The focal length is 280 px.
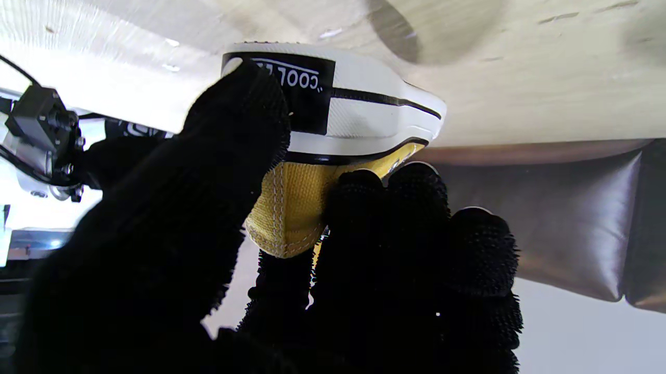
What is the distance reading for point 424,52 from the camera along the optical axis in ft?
0.872

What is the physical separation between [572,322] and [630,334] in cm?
5.9

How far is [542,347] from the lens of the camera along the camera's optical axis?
16.20 inches

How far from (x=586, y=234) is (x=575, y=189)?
65 mm

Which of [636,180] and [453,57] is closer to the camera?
[453,57]

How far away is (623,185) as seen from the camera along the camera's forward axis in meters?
0.374

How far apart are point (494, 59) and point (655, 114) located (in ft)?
0.658

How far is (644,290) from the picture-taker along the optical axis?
34.4cm

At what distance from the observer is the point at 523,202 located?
1.500 ft

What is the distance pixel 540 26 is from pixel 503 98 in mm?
130

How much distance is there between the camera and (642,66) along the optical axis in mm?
225

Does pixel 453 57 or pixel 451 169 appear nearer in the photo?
pixel 453 57

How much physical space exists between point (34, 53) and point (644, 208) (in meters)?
0.887

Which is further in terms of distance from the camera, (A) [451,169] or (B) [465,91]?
(A) [451,169]

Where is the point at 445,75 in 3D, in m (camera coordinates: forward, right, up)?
(0.301, 0.127, 0.131)

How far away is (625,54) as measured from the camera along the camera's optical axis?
215mm

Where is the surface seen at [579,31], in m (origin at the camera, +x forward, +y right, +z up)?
(0.201, 0.183, 0.120)

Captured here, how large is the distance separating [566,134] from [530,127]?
1.98 inches

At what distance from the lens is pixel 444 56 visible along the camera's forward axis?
26.6 cm

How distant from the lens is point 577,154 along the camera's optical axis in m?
0.409

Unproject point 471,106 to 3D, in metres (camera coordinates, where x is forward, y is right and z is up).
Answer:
(0.364, 0.187, 0.119)

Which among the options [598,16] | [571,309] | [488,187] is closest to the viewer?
[598,16]

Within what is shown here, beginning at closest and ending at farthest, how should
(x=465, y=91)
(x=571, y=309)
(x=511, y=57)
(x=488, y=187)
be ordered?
(x=511, y=57) < (x=465, y=91) < (x=571, y=309) < (x=488, y=187)
